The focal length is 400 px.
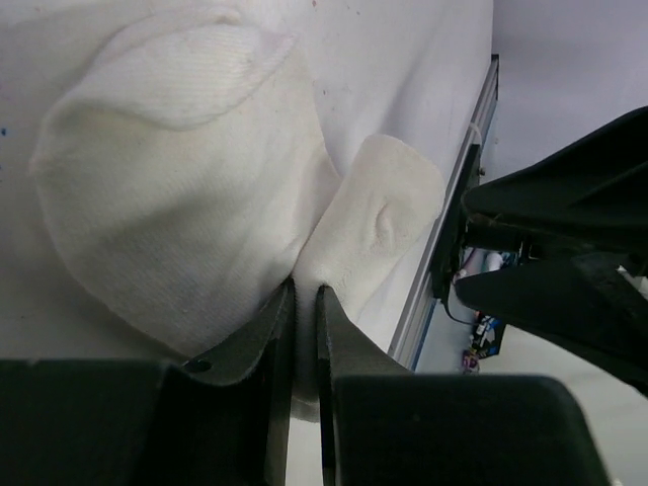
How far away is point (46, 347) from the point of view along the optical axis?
0.079 meters

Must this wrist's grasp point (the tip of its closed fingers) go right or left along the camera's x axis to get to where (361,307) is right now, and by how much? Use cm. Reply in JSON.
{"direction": "right", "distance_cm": 2.2}

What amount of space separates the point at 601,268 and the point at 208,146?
0.186 m

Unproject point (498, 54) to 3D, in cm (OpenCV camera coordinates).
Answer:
(25.9, -28.2, 57.8)

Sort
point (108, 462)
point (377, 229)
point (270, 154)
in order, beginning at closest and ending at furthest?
point (108, 462) < point (270, 154) < point (377, 229)

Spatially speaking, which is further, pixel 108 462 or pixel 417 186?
pixel 417 186

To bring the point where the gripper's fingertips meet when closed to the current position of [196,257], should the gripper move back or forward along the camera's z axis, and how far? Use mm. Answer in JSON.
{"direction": "back", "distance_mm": 47}

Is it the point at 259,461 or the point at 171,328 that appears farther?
the point at 171,328

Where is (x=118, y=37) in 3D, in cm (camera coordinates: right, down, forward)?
(-4.2, -4.3, 8.1)

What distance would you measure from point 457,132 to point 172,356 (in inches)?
14.98

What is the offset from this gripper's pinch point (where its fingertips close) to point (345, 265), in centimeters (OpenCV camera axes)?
(1.4, -1.0, -0.6)

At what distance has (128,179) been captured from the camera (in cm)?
8.0

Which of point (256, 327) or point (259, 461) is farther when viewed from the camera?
point (256, 327)

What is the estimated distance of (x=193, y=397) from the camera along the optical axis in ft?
0.118

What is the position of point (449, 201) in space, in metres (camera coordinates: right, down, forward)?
(0.132, -0.045, 0.413)

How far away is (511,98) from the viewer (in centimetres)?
62.0

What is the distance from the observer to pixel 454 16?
1.070ft

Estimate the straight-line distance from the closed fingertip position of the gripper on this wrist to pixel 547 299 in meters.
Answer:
0.112

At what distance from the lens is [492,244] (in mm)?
416

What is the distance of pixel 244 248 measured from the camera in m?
0.118

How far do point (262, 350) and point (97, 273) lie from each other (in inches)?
1.49

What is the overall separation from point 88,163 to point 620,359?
19.1cm

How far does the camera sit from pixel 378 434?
0.099ft

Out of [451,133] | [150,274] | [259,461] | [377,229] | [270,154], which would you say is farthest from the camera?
[451,133]

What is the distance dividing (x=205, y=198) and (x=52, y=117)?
0.118 ft

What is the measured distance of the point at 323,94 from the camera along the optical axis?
0.159 metres
